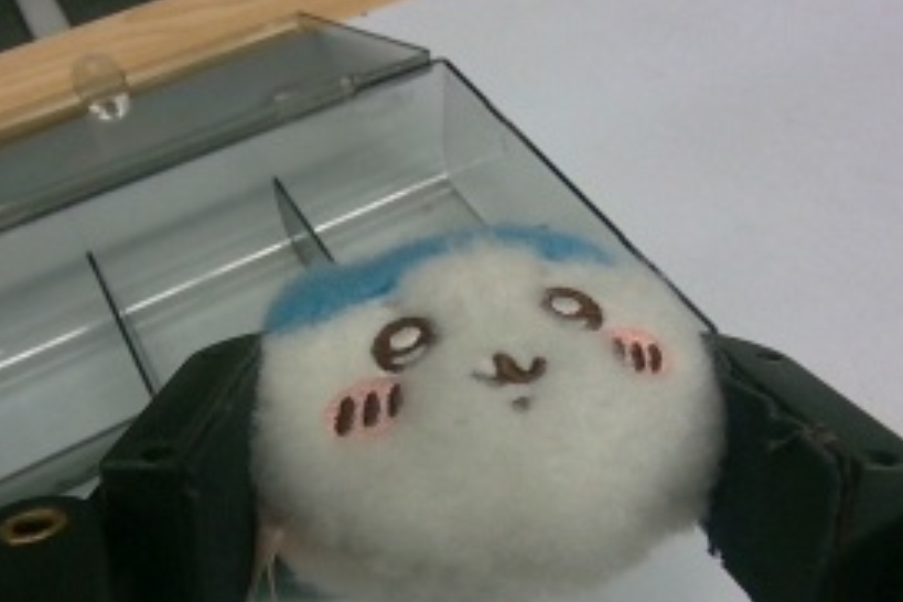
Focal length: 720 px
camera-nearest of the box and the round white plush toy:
The round white plush toy
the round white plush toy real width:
5.1 centimetres
